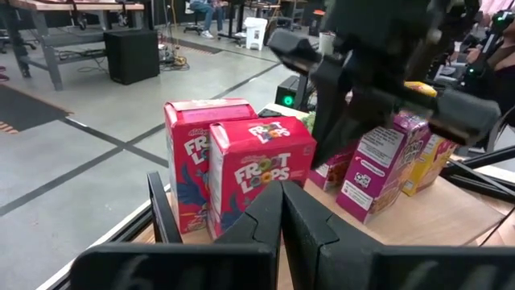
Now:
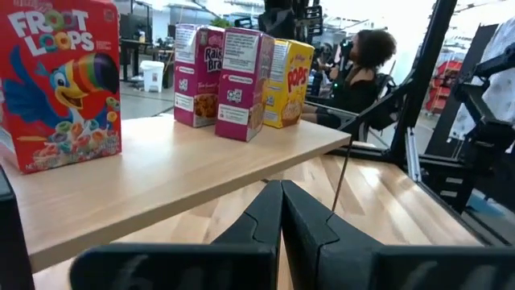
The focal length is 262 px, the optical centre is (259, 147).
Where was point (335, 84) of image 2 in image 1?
[471, 70]
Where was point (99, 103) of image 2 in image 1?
hidden
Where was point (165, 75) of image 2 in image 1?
[266, 33]
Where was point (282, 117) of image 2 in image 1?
[417, 185]
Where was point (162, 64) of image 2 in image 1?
[265, 21]
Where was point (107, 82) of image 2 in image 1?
hidden
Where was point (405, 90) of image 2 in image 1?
out of view
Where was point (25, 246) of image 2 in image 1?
out of view
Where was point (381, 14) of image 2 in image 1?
out of view
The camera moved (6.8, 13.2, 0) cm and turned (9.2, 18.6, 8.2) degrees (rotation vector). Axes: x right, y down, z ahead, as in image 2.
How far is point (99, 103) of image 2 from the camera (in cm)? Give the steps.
Same point in image 1: hidden, so can't triangulate
Depth by eye ≈ 20.8 cm
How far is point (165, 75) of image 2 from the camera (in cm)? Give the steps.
Same point in image 1: (266, 33)
Lens distortion: small
Corrected for the turn = (266, 33) rotated by (-9.2, -18.6, -8.2) degrees = (167, 82)
Shift in y = 82 − 75 = 7 px, too small to triangulate
Depth by eye ≈ 565.9 cm
